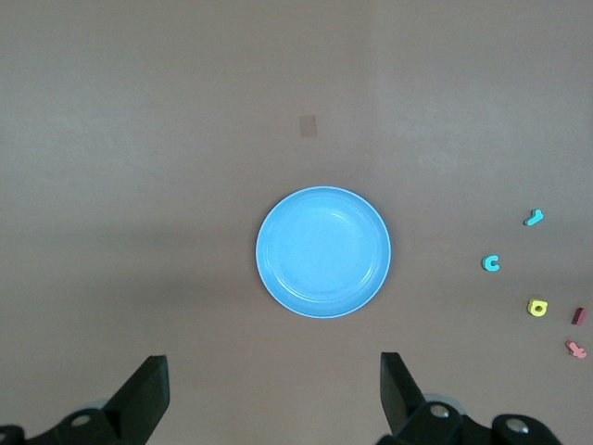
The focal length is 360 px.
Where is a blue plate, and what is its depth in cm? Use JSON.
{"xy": [324, 246], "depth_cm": 54.6}
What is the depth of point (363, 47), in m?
0.509
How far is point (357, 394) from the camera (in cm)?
58.4
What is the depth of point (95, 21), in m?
0.504
